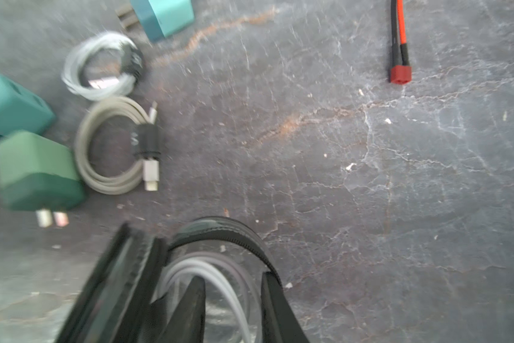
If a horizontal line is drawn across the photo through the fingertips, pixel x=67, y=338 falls below it.
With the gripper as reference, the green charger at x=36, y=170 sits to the left.
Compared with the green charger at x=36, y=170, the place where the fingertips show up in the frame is lower.
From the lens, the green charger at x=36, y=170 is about 13.0 centimeters away.
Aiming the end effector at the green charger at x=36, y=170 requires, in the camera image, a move up.
